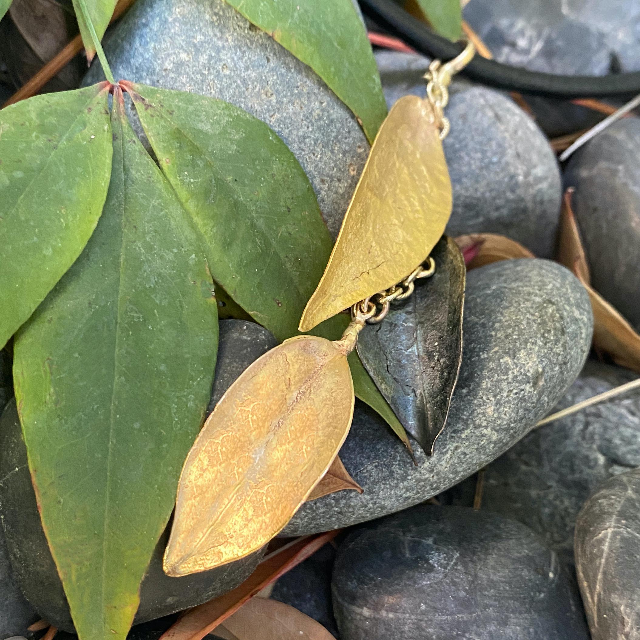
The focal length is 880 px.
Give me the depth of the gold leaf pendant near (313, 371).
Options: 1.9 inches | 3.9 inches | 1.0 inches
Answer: 3.9 inches
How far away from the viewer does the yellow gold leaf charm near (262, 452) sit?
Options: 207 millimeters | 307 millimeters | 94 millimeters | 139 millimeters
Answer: 94 millimeters
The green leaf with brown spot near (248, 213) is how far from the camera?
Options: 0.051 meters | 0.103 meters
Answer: 0.103 meters
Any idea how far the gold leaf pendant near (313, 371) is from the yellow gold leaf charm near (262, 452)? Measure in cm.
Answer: 1.1 centimeters.
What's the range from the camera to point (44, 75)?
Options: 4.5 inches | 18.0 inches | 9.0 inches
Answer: 4.5 inches
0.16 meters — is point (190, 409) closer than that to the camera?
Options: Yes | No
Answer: Yes
